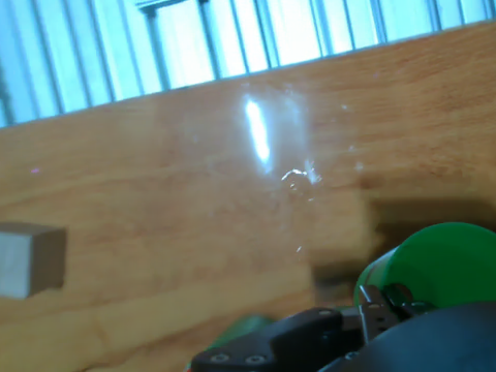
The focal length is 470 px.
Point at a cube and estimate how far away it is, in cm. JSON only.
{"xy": [16, 256], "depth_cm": 34.8}
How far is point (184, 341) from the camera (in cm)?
40.3
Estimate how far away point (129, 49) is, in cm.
38.9
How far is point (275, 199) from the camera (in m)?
0.392
